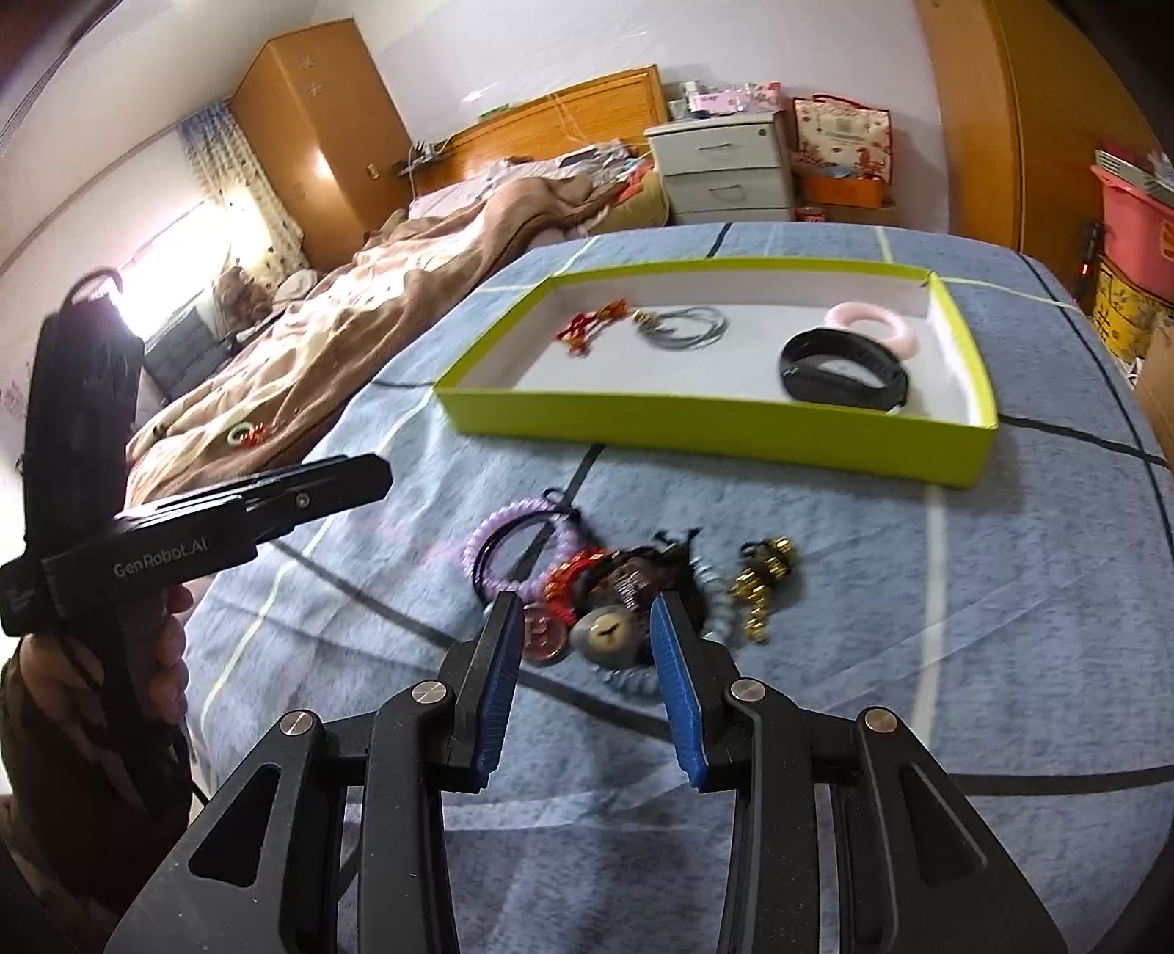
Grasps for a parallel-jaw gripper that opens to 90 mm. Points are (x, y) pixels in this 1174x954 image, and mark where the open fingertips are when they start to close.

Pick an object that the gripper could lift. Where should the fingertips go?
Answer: [[627, 338], [671, 322]]

